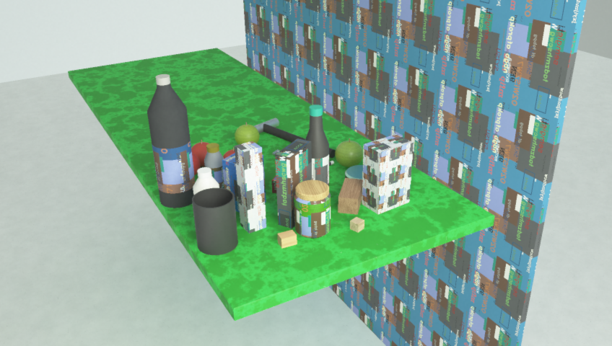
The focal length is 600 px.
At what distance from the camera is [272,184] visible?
4.829 feet

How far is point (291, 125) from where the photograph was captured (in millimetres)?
1873

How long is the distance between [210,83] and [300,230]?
43.76 inches

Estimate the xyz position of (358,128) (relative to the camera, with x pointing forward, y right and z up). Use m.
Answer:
(2.083, 0.182, 0.154)

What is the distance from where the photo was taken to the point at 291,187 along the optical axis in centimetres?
128.8

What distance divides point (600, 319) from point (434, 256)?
0.987 m

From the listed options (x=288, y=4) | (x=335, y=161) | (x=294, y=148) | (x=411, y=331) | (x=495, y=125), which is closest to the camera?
(x=294, y=148)

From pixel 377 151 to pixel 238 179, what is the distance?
0.309 metres

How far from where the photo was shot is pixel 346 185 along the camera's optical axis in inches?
56.04

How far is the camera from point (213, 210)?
119.9 centimetres

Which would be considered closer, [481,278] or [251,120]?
[481,278]

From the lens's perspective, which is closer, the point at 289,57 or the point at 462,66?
the point at 462,66

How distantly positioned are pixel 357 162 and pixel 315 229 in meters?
0.349

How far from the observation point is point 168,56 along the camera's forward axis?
2.586 m

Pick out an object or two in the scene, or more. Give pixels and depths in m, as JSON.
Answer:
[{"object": "block", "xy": [356, 224], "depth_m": 1.308}, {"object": "bottle", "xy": [171, 145], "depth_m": 1.353}, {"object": "jar", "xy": [312, 209], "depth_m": 1.258}]

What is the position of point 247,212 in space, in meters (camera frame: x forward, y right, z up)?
(1.296, -0.127, -0.085)

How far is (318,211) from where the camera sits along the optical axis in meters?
1.263

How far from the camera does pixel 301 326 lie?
2386 millimetres
